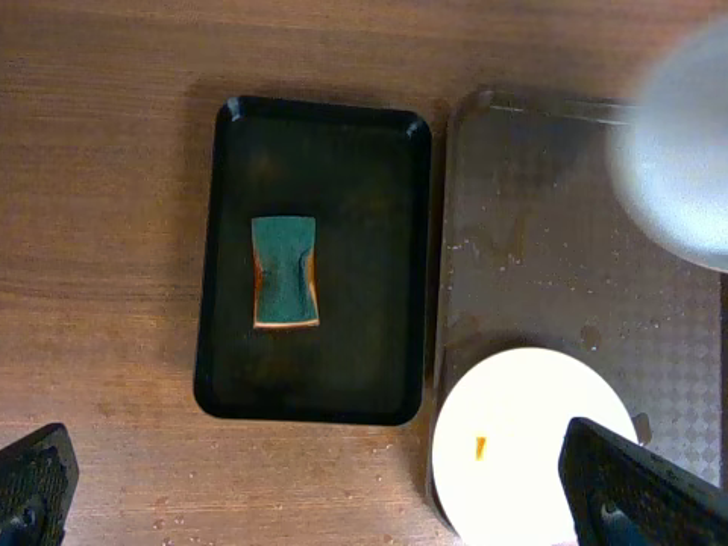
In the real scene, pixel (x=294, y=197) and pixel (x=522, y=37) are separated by 28.8 cm, point to point.
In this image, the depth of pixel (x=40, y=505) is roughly 8.0 cm.
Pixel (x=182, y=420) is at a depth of 41.4 cm.
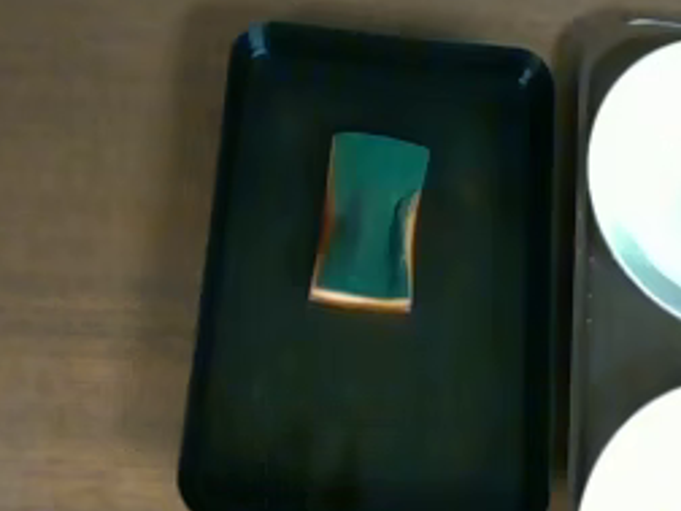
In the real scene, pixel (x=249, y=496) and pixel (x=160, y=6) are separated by 29.3 cm, point to point.
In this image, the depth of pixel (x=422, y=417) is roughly 49.6 cm.
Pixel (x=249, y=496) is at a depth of 48.2 cm.
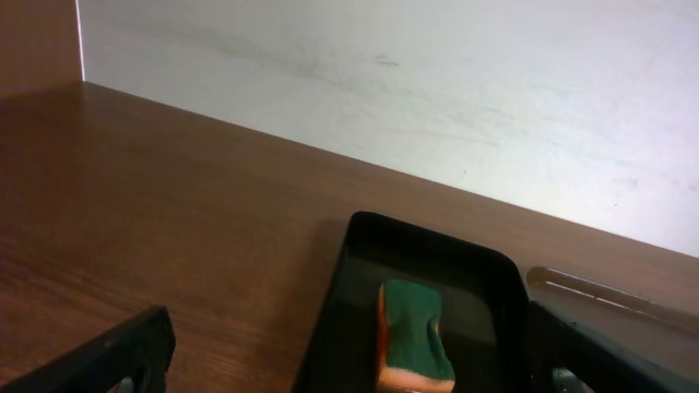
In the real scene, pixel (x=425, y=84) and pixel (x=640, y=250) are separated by 47.0 cm, point to point.
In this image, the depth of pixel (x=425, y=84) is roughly 57.0 cm.
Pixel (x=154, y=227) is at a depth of 35.6 cm.
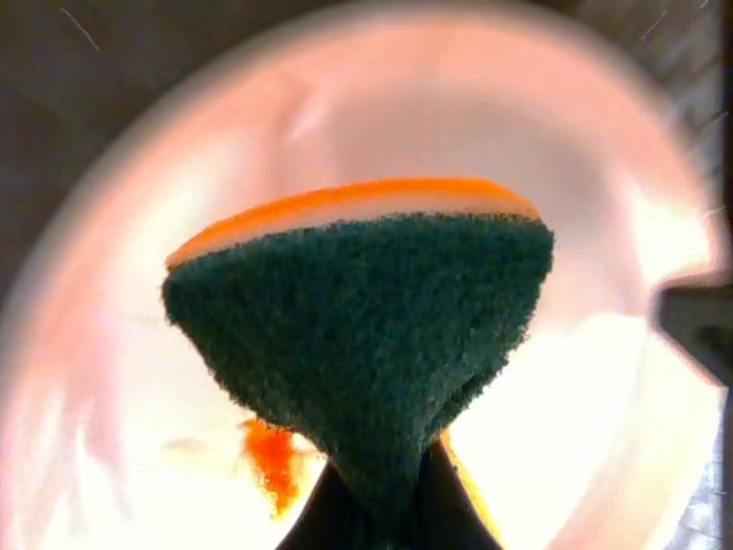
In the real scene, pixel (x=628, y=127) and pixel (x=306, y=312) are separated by 13.9 cm, point to point.
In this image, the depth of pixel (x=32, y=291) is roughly 10.6 cm.
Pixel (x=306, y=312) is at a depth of 6.0 cm.
